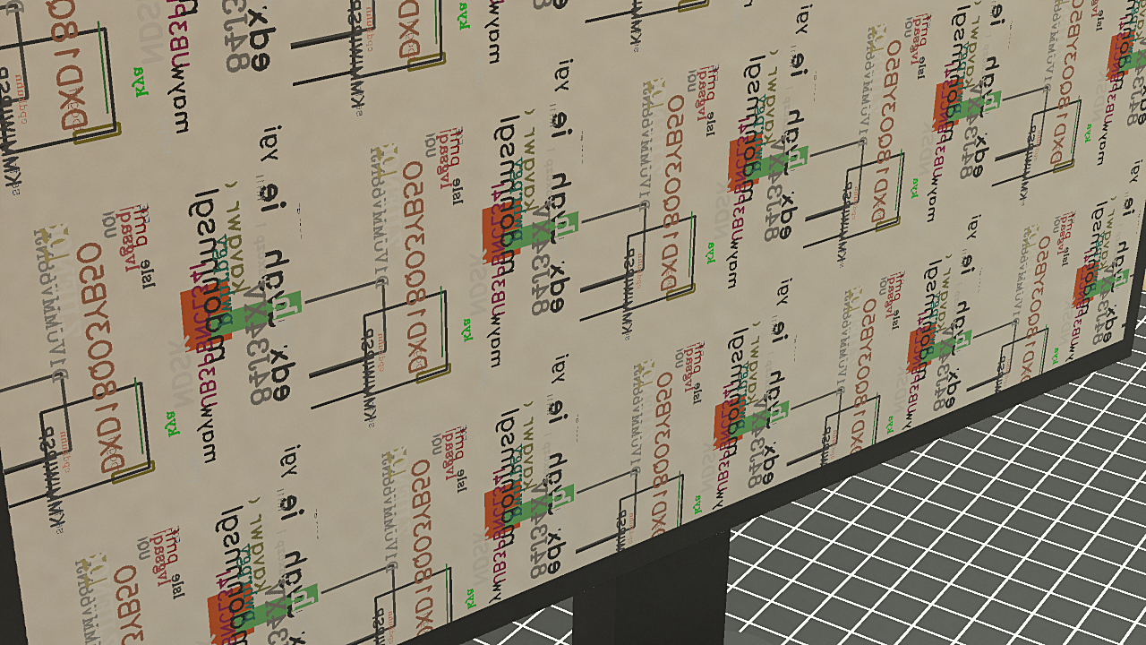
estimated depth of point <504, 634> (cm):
85
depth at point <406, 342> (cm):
55
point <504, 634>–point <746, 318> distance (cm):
27
